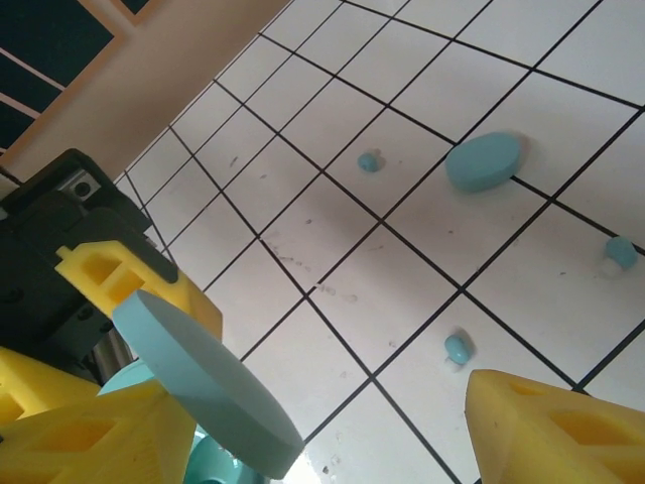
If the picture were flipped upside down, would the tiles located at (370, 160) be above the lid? No.
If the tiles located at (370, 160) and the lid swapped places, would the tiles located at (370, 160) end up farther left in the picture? Yes.
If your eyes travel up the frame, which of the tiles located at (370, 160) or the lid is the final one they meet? The tiles.
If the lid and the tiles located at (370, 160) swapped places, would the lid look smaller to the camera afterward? Yes.
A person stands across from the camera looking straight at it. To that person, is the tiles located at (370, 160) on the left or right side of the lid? Left.
